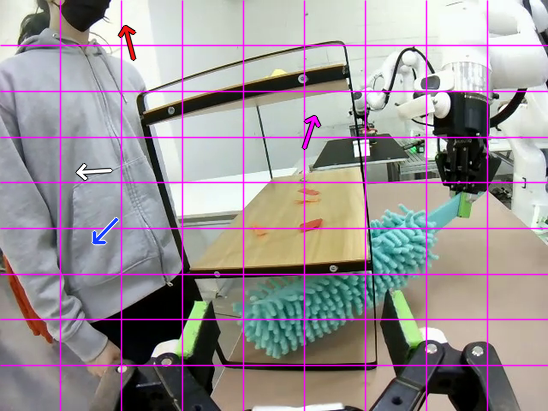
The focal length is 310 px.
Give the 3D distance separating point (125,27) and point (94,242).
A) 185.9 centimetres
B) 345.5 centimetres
A

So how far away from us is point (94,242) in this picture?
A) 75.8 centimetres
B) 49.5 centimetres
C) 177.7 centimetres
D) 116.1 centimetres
B

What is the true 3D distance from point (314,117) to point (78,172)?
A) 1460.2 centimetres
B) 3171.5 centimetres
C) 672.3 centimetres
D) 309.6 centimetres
D

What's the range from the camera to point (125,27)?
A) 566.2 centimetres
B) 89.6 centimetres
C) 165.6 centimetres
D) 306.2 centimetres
C

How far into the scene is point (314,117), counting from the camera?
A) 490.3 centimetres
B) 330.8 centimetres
B

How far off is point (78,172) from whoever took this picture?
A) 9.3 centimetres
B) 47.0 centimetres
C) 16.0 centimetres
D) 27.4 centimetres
B

